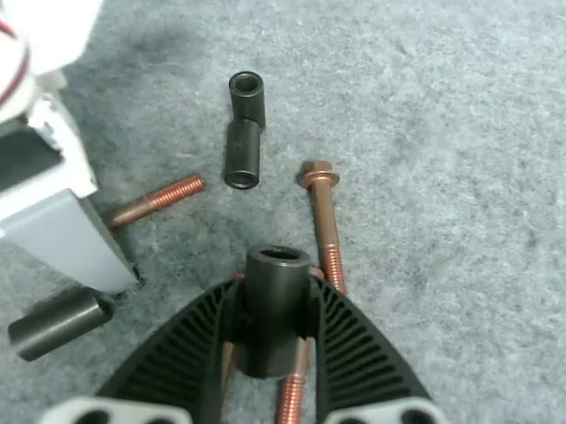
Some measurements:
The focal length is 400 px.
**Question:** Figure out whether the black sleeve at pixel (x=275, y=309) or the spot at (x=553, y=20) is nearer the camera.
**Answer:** The black sleeve at pixel (x=275, y=309).

